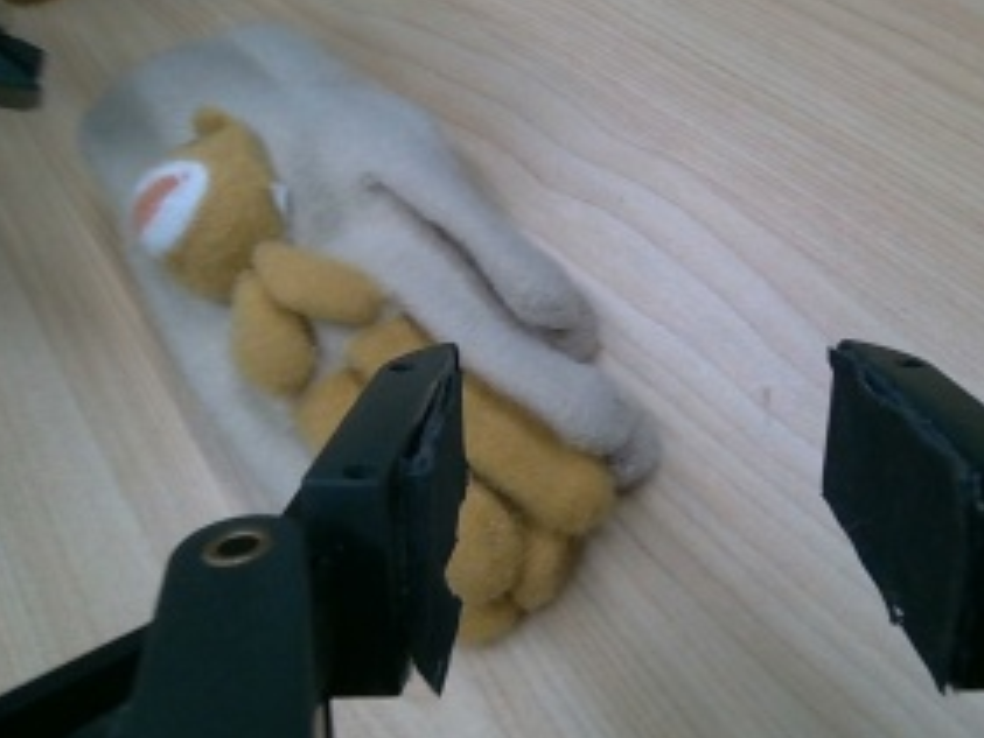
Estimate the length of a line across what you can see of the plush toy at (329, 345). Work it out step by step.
Actual span ≈ 8.6 cm
Edge pixels: (228, 436), (487, 207)
Span in the image = sqrt((487 - 228)^2 + (436 - 207)^2) = 346 px
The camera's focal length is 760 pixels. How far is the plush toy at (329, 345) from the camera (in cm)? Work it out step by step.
Depth = focal length * actual span / span in the image = 760 * 8.6 / 346 = 18.9 cm
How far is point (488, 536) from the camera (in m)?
0.153
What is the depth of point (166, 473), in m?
0.199
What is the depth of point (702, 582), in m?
0.167
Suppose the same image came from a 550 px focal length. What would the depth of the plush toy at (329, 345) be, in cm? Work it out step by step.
Depth = focal length * actual span / span in the image = 550 * 8.6 / 346 = 13.7 cm
